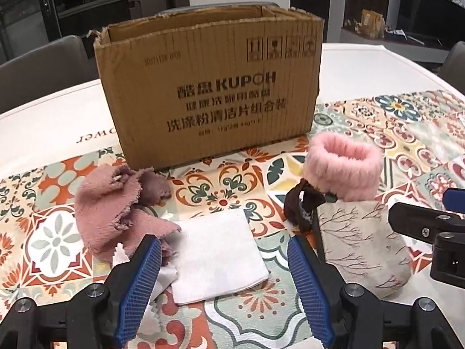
**Question:** need width of the white cloth located at (216, 259)
Answer in m. Format: JSON
**Answer:** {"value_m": 0.073}

**Question:** Farther one, the cardboard box located at (209, 81) or the mauve cloth located at (107, 216)? Format: JSON
**Answer:** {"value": "cardboard box"}

**Question:** Let me check the distance from the cardboard box located at (209, 81) to the white cloth located at (216, 259). Answer in m. Format: JSON
**Answer:** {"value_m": 0.161}

**Question:** How far away does the white cloth located at (216, 259) sit from the point where this was shot? Answer in m. Format: JSON
**Answer:** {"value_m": 0.211}

